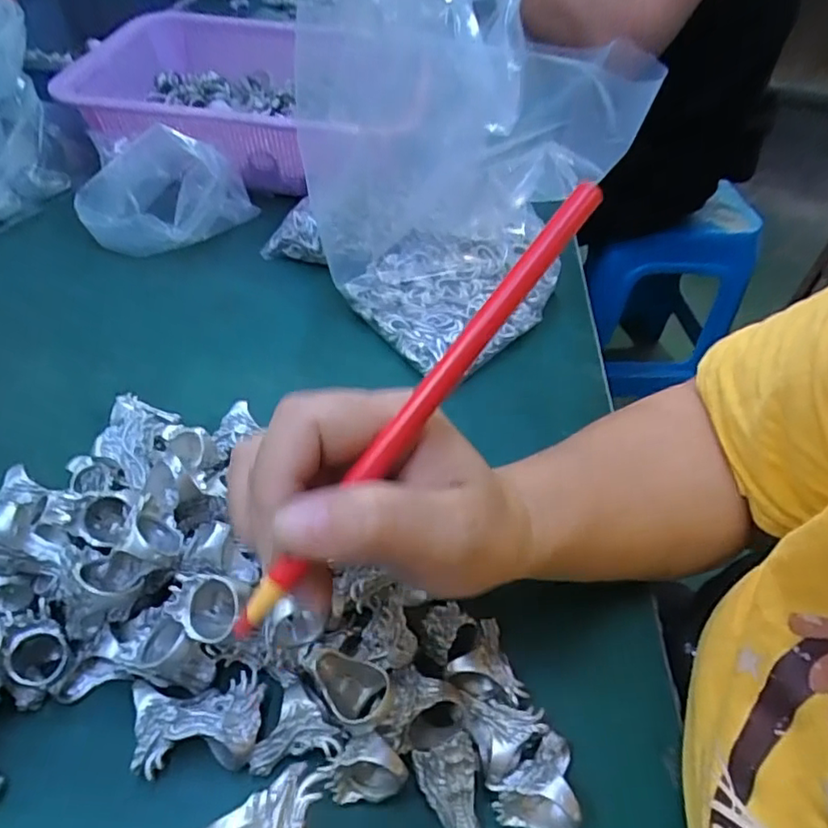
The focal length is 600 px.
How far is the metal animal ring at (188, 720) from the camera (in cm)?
24.6
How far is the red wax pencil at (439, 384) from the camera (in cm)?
18.1
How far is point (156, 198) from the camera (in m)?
0.43
